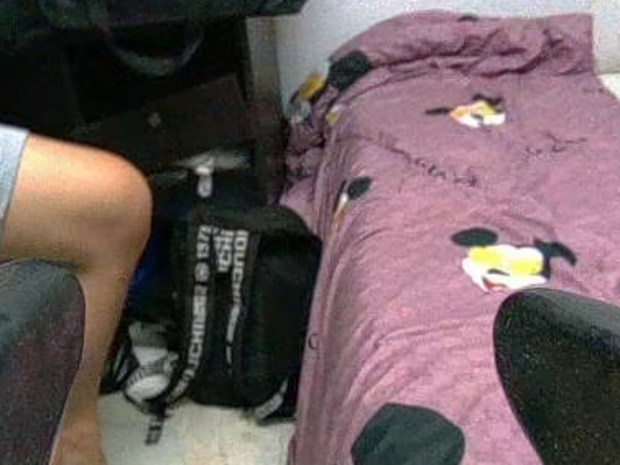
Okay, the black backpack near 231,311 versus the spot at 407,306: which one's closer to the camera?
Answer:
The spot at 407,306
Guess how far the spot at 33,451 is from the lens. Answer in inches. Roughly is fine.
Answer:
3 inches
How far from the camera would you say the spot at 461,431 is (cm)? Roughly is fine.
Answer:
55 centimetres
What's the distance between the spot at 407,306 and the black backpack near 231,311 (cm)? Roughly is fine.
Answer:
47 centimetres
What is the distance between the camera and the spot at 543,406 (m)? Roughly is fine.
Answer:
0.09 metres
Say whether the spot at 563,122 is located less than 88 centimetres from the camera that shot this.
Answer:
Nope
